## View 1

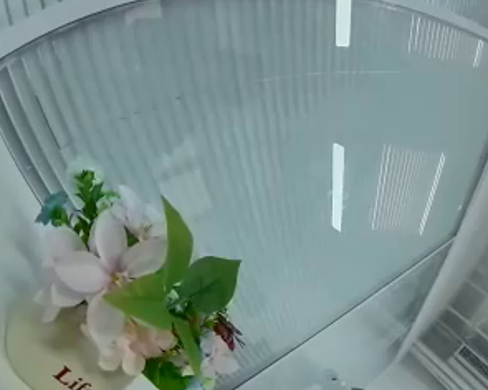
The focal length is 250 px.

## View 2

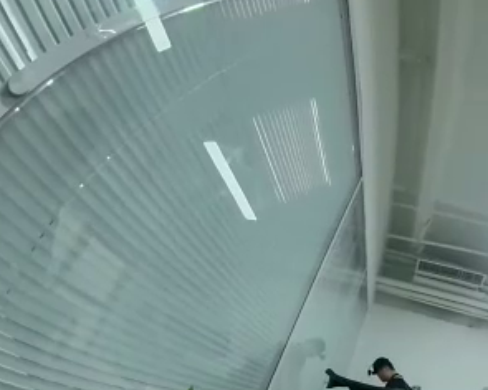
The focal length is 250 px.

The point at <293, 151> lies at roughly 86.6 cm from the camera.
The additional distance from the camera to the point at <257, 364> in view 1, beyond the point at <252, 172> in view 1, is 27.4 cm.
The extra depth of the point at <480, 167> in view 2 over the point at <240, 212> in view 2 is 109.7 cm.
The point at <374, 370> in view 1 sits 191.2 cm from the camera.
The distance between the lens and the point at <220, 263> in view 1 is 22.7 cm.
